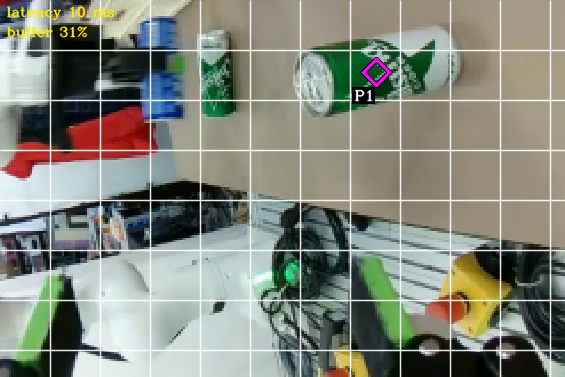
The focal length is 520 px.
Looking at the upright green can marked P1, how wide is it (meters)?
Close to 0.048 m.
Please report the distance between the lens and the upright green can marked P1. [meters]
Its depth is about 0.355 m.
